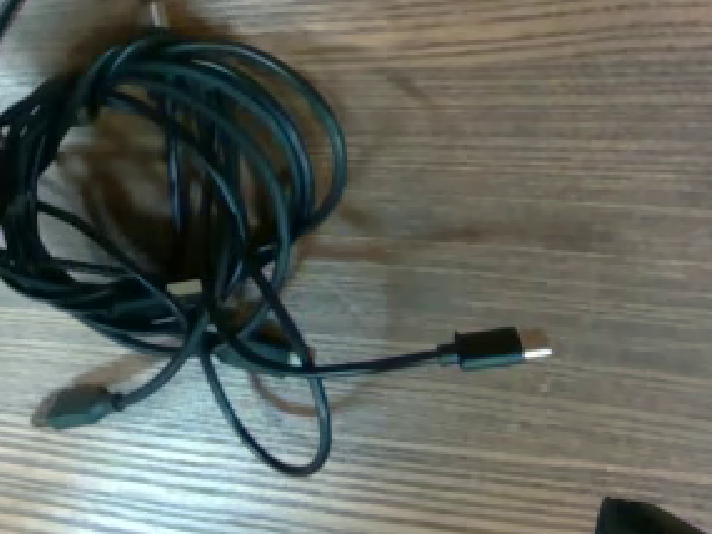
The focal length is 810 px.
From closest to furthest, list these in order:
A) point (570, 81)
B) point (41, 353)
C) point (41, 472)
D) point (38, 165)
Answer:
point (570, 81) < point (38, 165) < point (41, 353) < point (41, 472)

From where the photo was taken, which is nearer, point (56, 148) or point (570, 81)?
point (570, 81)

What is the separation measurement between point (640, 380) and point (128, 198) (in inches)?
6.51

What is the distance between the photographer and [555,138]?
22.7 centimetres

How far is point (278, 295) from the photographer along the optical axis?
252mm

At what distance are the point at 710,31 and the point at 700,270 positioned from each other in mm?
62

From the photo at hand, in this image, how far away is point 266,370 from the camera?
0.857ft

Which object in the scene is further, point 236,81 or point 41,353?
point 41,353

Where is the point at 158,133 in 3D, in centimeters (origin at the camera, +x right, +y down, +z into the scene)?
(-6.4, -4.3, 25.3)

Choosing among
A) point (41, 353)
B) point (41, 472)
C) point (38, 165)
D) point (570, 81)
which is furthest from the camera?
point (41, 472)

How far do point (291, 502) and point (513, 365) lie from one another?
95 millimetres

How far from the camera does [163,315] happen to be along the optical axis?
266 millimetres

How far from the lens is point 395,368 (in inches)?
10.03

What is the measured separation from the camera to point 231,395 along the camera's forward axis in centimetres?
28.0

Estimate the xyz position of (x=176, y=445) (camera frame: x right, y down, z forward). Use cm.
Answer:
(-6.6, 6.6, 29.3)

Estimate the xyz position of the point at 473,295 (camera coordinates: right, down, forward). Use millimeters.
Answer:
(33, 8, 248)

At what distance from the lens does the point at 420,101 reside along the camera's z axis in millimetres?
232

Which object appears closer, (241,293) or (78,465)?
(241,293)

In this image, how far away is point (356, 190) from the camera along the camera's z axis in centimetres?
24.5

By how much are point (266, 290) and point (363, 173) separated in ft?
0.15

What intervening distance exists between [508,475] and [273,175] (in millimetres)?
118

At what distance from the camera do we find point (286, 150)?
0.784 ft

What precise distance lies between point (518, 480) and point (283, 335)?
3.34 inches
